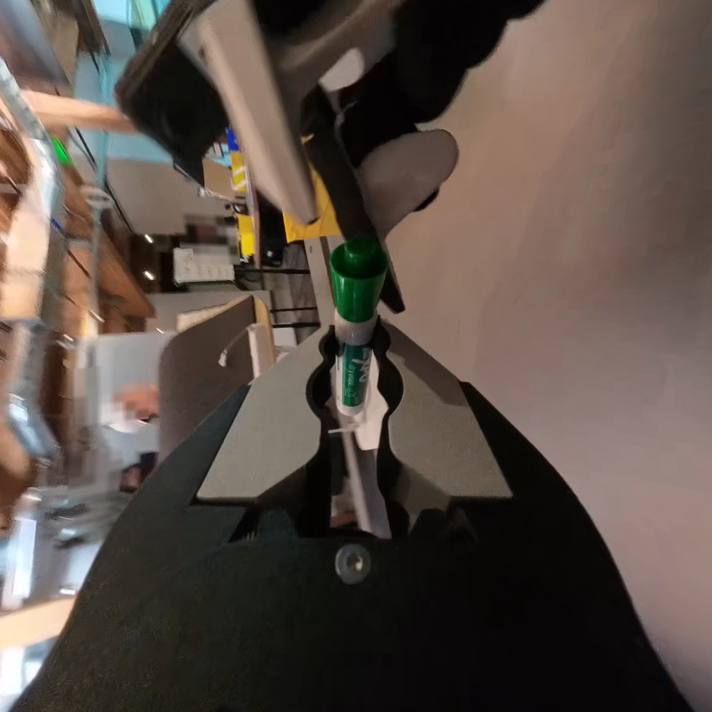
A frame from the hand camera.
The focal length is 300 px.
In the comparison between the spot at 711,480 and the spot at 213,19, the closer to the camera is the spot at 213,19.
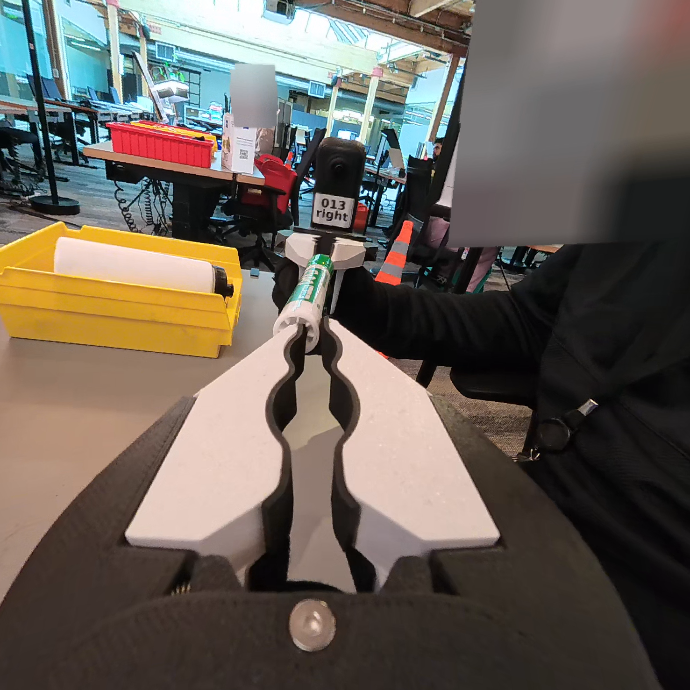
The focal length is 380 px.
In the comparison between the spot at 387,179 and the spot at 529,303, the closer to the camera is the spot at 529,303.
